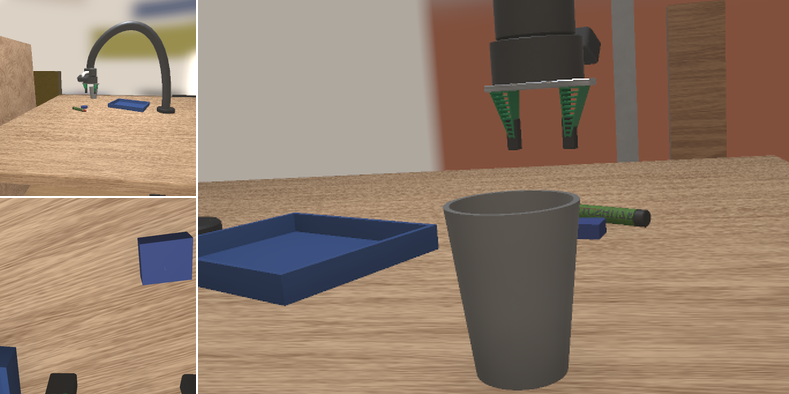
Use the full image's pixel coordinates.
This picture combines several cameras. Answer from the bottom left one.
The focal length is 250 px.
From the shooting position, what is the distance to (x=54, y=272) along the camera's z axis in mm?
180

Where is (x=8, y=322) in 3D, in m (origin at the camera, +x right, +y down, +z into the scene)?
(-0.070, 0.021, 0.202)

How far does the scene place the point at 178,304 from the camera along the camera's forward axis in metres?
0.19

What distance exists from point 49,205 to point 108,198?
0.04 meters

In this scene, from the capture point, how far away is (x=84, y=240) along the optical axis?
0.552 feet

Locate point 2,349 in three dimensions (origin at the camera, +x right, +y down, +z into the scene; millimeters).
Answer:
(-78, 43, 211)

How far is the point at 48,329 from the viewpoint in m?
0.20

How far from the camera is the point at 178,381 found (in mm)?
228

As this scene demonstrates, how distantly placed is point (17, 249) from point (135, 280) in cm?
8.3

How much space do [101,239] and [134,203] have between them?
0.03 metres

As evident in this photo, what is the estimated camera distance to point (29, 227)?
0.17 meters

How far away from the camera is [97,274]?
7.08 inches

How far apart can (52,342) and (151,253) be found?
0.11 metres

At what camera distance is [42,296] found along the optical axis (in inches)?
7.48

